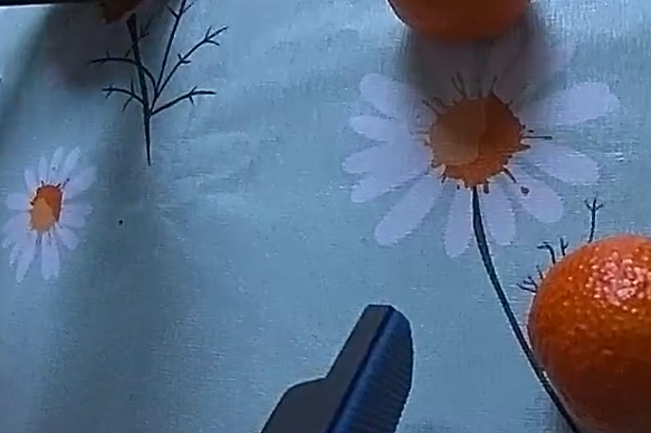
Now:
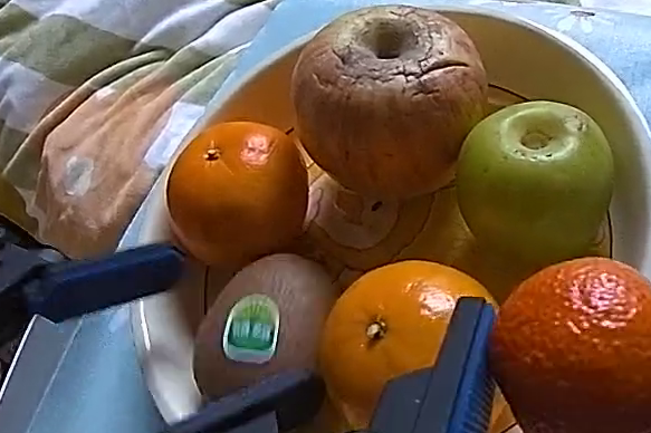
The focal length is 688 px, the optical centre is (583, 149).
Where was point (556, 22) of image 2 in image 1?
out of view
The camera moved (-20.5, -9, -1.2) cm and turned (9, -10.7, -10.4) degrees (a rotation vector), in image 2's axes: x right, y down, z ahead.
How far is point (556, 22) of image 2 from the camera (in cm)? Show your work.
Match in image 1: out of view, so can't triangulate
Depth by eye ≈ 31.1 cm
